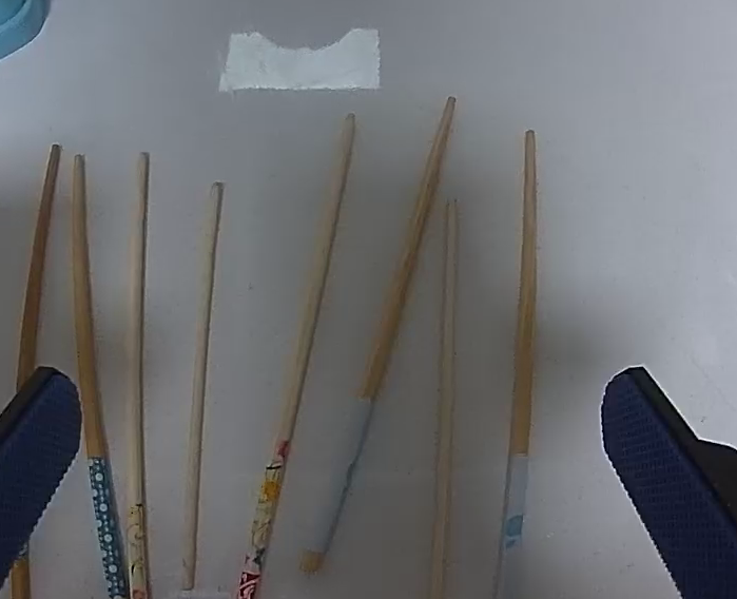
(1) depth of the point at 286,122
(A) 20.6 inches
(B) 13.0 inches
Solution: B
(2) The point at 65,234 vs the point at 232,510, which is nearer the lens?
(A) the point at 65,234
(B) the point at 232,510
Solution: B
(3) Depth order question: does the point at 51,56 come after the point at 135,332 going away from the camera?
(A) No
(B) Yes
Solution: B
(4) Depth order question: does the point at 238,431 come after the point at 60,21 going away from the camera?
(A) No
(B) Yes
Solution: A
